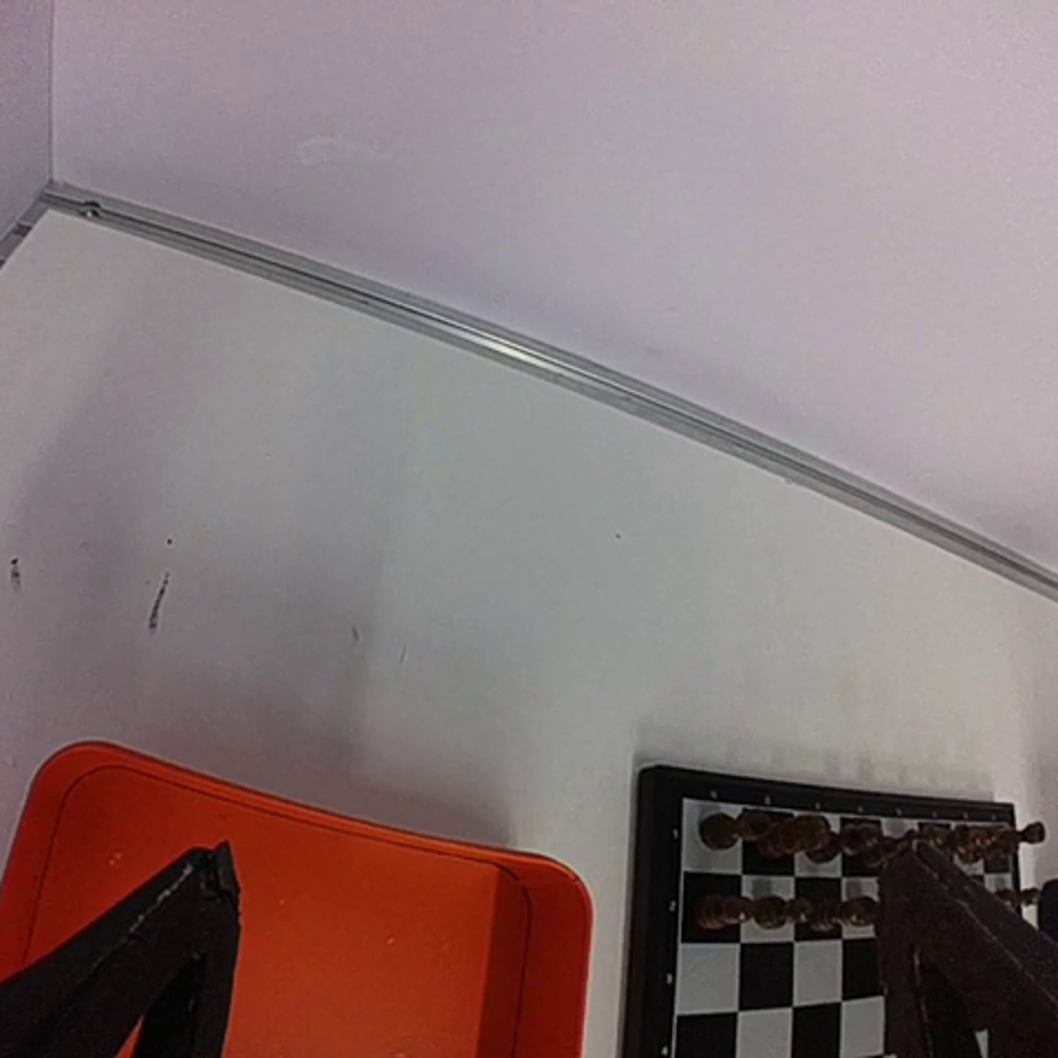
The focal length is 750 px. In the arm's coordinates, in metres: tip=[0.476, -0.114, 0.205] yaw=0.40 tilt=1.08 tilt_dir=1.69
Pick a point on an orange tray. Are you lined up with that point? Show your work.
Orange tray: pixel (391, 942)
Going straight down, the gripper lands at: (317, 917)
Error right in the image ≈ 0.028 m
Error up in the image ≈ -0.006 m
Image right, in the arm's axes = (cos(yaw), sin(yaw)) = (cos(0.40), sin(0.40)) = (0.921, 0.389)
Image up, in the arm's axes = (-sin(yaw), cos(yaw)) = (-0.389, 0.921)
Move = error right · image right + error up · image up = 0.028 · (0.921, 0.389) + (-0.006) · (-0.389, 0.921) = (0.028, 0.005) m
New position = tip + move = (0.476, -0.114) + (0.028, 0.005) = (0.504, -0.109) m
Length of the move = √(0.028² + 0.005²) = 0.028 m
Lined up (within 0.02 m)? 0.028 ≥ 0.02, so no
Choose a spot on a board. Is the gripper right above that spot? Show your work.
Board: pixel (743, 990)
Going straight down, the gripper lands at: (317, 917)
Error right in the image ≈ 0.180 m
Error up in the image ≈ -0.029 m
Image right, in the arm's axes = (cos(yaw), sin(yaw)) = (cos(0.40), sin(0.40)) = (0.921, 0.389)
Image up, in the arm's axes = (-sin(yaw), cos(yaw)) = (-0.389, 0.921)
Move = error right · image right + error up · image up = 0.180 · (0.921, 0.389) + (-0.029) · (-0.389, 0.921) = (0.177, 0.043) m
New position = tip + move = (0.476, -0.114) + (0.177, 0.043) = (0.653, -0.071) m
Length of the move = √(0.177² + 0.043²) = 0.182 m
Lined up (within 0.02 m)? 0.182 ≥ 0.02, so no
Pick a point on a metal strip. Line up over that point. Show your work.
Metal strip: pixel (234, 252)
Going straight down, the gripper lands at: (317, 917)
Error right in the image ≈ -0.104 m
Error up in the image ≈ 0.326 m
Image right, in the arm's axes = (cos(yaw), sin(yaw)) = (cos(0.40), sin(0.40)) = (0.921, 0.389)
Image up, in the arm's axes = (-sin(yaw), cos(yaw)) = (-0.389, 0.921)
Move = error right · image right + error up · image up = -0.104 · (0.921, 0.389) + 0.326 · (-0.389, 0.921) = (-0.223, 0.260) m
New position = tip + move = (0.476, -0.114) + (-0.223, 0.260) = (0.253, 0.146) m
Length of the move = √((-0.223)² + 0.260²) = 0.343 m
Lined up to begin with (within 0.02 m)? 0.343 ≥ 0.02, so no
